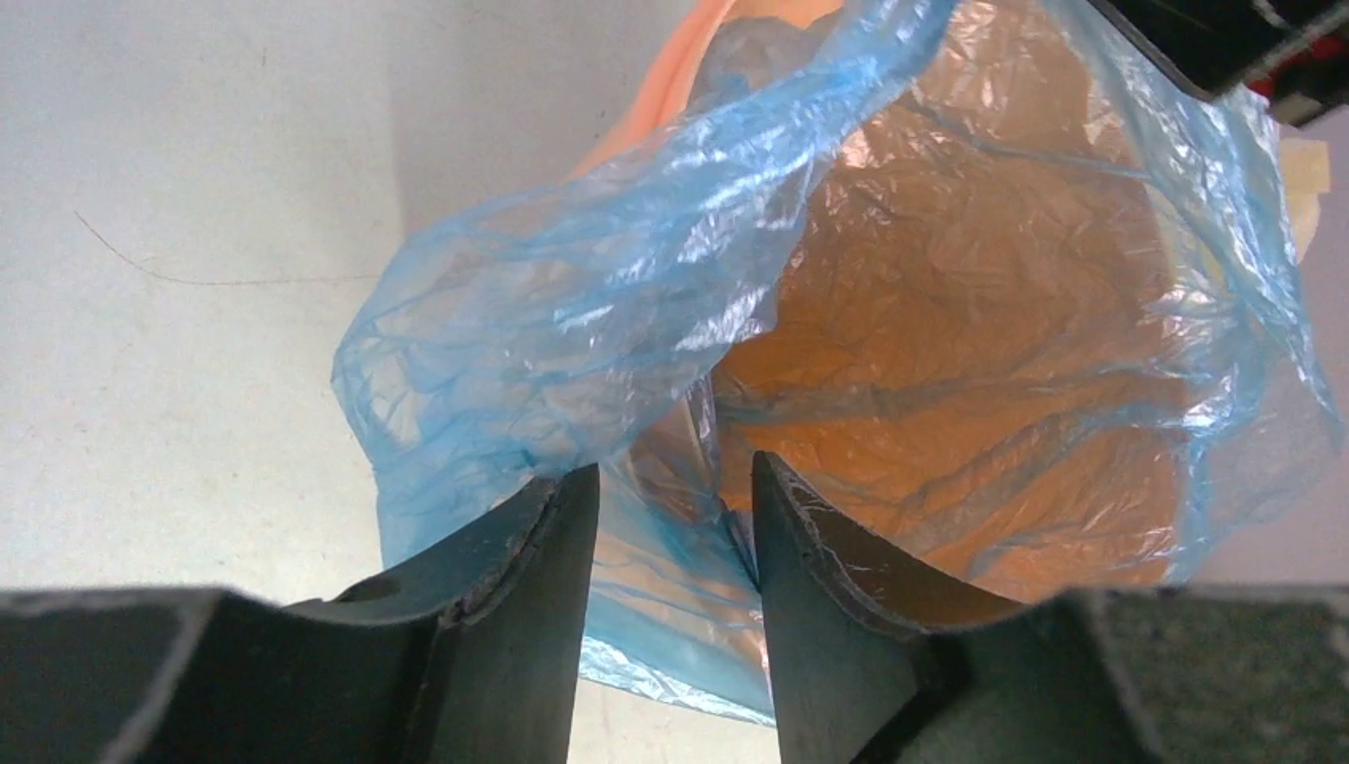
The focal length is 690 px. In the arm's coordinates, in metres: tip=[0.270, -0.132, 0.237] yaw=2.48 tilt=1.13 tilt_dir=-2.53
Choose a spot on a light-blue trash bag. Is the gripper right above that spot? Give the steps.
Light-blue trash bag: at (554, 314)
Going straight down, the gripper lands at: (670, 466)
Gap right in the picture ~ -0.032 m
Gap up in the picture ~ 0.027 m
Picture right, in the arm's axes = (cos(yaw), sin(yaw)) = (cos(2.48), sin(2.48)) = (-0.789, 0.614)
Picture up, in the arm's axes = (-sin(yaw), cos(yaw)) = (-0.614, -0.789)
Move = gap right * picture right + gap up * picture up = -0.032 * (-0.789, 0.614) + 0.027 * (-0.614, -0.789) = (0.009, -0.041) m
Goal = tip + move = (0.270, -0.132) + (0.009, -0.041) = (0.279, -0.173) m
Distance to move = sqrt(0.009**2 + (-0.041)**2) = 0.042 m
Lined up (within 0.02 m)? 0.042 >= 0.02, so no
